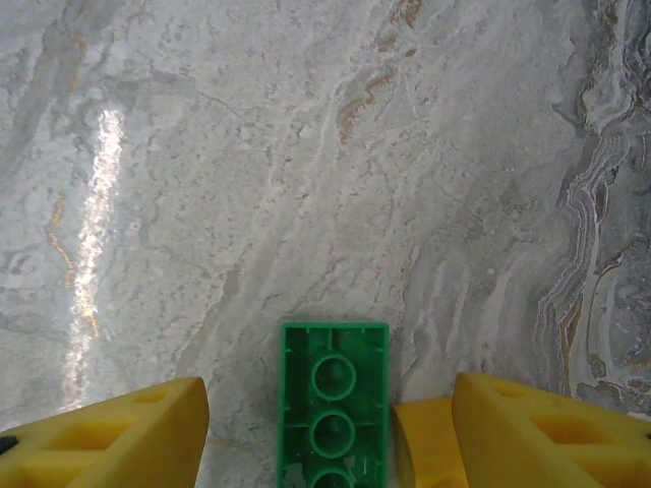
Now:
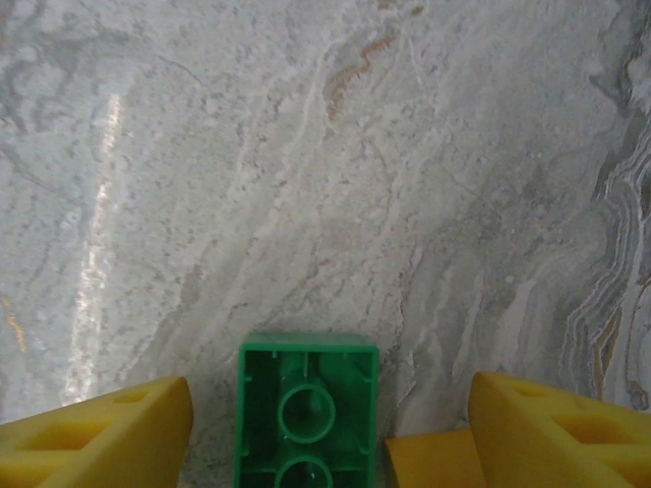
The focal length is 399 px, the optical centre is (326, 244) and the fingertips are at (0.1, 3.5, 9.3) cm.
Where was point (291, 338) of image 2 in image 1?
[318, 320]
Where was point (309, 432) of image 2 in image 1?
[336, 392]
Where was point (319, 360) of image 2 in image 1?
[339, 338]
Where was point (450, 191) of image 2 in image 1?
[440, 200]
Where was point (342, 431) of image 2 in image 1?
[359, 396]
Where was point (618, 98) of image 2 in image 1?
[576, 122]
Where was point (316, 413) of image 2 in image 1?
[339, 378]
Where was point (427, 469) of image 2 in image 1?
[428, 425]
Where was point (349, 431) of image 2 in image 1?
[365, 396]
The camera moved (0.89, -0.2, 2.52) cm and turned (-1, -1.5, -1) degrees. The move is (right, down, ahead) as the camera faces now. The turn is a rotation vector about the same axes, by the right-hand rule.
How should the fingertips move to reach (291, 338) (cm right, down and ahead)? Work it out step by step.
Same point in image 1: (318, 320)
Lens distortion: small
Corrected for the turn = (318, 320) rotated by (1, 1.5, 1) degrees = (327, 313)
Parallax in x = 327 - 291 = 36 px
Pixels from centre = 327 - 326 = 1 px
Depth = (focal length · move right - pixels from centre · move ahead) / parallax = (399 · 0.89 - 1 · 2.52) / 36 = (355.11 - 2.52) / 36 = 352.59 / 36 = 9.8 cm
Right of the camera = (x - centre x) · depth / focal length = (291 - 326) · 9.8 / 399 = -0.9 cm
Down from the camera = (y - centre y) · depth / focal length = (338 - 244) · 9.8 / 399 = 2.3 cm
Offset = (right, down, depth) - fingertips = (-0.9, 2.3, 9.8) - (0.1, 3.5, 9.3) = (-1.0, -1.2, 0.5) cm
If I closed now, would that point be between the fingertips? maybe
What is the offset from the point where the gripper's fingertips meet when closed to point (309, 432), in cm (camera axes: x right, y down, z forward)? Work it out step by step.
Same point in image 1: (336, 392)
Lens distortion: small
Corrected for the turn = (336, 392) rotated by (1, 1.5, 1) degrees = (344, 385)
Parallax in y = 385 - 432 = -47 px
Pixels from centre = 385 - 244 = 141 px
Depth = (focal length · move down - pixels from centre · move ahead) / parallax = (399 · (-0.2) - 141 · 2.52) / (-47) = (-79.8 - 355.32) / (-47) = -435.12 / (-47) = 9.3 cm
Right of the camera = (x - centre x) · depth / focal length = (309 - 326) · 9.3 / 399 = -0.4 cm
Down from the camera = (y - centre y) · depth / focal length = (432 - 244) · 9.3 / 399 = 4.4 cm
Offset = (right, down, depth) - fingertips = (-0.4, 4.4, 9.3) - (0.1, 3.5, 9.3) = (-0.5, 0.9, 0.0) cm
If I closed now, would that point be between the fingertips? yes
